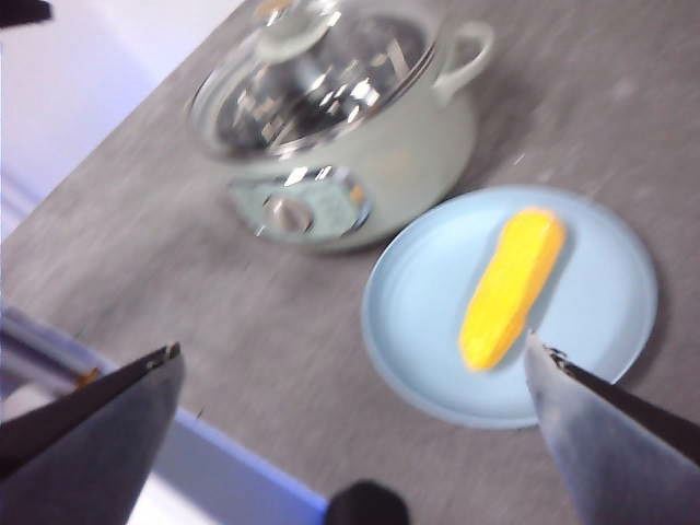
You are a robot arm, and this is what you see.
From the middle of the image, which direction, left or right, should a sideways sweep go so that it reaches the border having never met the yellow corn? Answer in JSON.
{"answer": "left"}
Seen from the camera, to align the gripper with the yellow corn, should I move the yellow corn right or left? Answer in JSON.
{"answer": "left"}
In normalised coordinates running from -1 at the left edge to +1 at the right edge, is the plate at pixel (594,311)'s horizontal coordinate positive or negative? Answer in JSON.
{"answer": "positive"}
